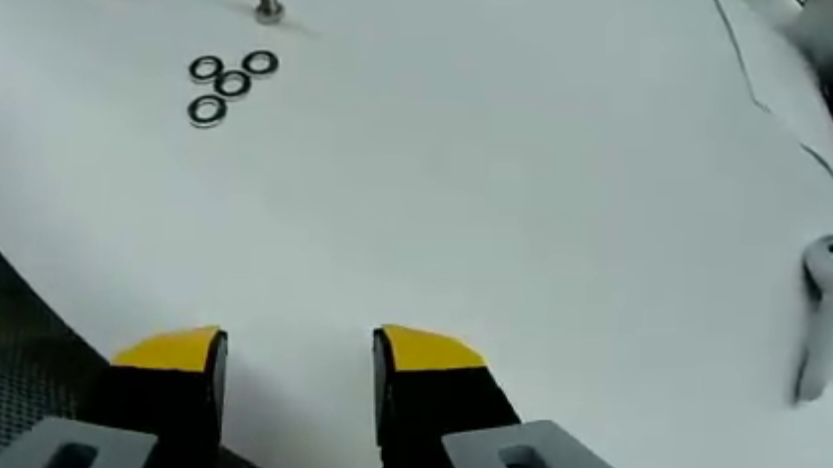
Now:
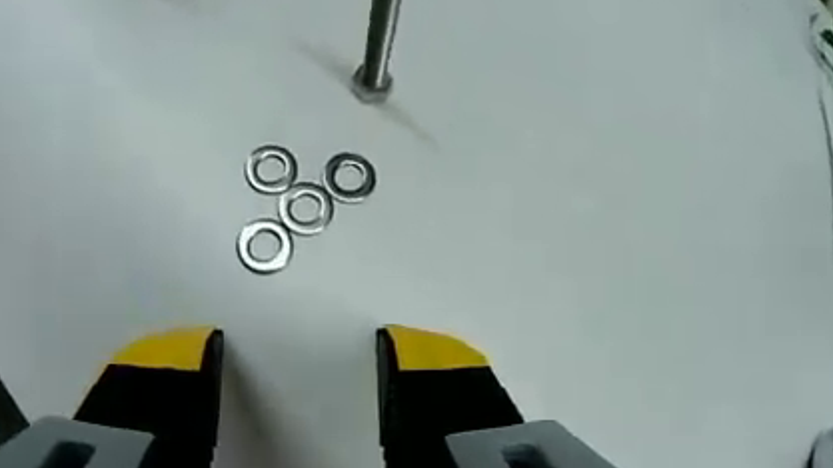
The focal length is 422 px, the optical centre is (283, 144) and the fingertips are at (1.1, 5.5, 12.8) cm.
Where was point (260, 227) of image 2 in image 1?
[201, 101]
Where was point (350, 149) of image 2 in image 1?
[258, 48]
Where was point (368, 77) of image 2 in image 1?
[266, 7]
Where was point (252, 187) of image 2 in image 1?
[193, 81]
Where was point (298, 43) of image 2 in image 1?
[218, 0]
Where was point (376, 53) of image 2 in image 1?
out of view
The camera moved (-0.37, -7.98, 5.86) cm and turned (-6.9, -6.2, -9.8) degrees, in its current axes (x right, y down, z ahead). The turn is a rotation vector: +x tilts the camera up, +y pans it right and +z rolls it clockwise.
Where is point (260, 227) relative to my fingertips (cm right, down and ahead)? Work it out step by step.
In image 1: (201, 101)
Lens distortion: small
Corrected for the turn = (201, 101) rotated by (6.9, 6.2, 9.8) degrees = (259, 40)
Shift in y = 40 − 227 = -187 px
Pixels from centre = 40 − 144 = -104 px
Depth = (focal length × move down − pixels from centre × move ahead) ÷ shift = (422 × (-7.98) − (-104) × 5.86) ÷ (-187) = (-3367.56 − (-609.44)) ÷ (-187) = -2758.12 ÷ (-187) = 14.7 cm
Right of the camera = (x − centre x) × depth ÷ focal length = (260 − 283) × 14.7 ÷ 422 = -0.8 cm
Down from the camera = (y − centre y) × depth ÷ focal length = (227 − 144) × 14.7 ÷ 422 = 2.9 cm
From the fingertips = (right, down, depth) − fingertips = (-0.8, 2.9, 14.7) − (1.1, 5.5, 12.8) = (-1.9, -2.6, 1.9) cm
Is that point where the fingertips would close? no
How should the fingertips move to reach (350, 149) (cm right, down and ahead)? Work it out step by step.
In image 1: (258, 48)
Lens distortion: small
Corrected for the turn = (258, 48) rotated by (6.9, 6.2, 9.8) degrees = (325, -6)
Shift in y = -6 − 149 = -155 px
Pixels from centre = -6 − 144 = -150 px
Depth = (focal length × move down − pixels from centre × move ahead) ÷ shift = (422 × (-7.98) − (-150) × 5.86) ÷ (-155) = (-3367.56 − (-879)) ÷ (-155) = -2488.56 ÷ (-155) = 16.1 cm
Right of the camera = (x − centre x) × depth ÷ focal length = (350 − 283) × 16.1 ÷ 422 = 2.6 cm
Down from the camera = (y − centre y) × depth ÷ focal length = (149 − 144) × 16.1 ÷ 422 = 0.2 cm
From the fingertips = (right, down, depth) − fingertips = (2.6, 0.2, 16.1) − (1.1, 5.5, 12.8) = (1.5, -5.3, 3.3) cm
Is that point where the fingertips would close? no
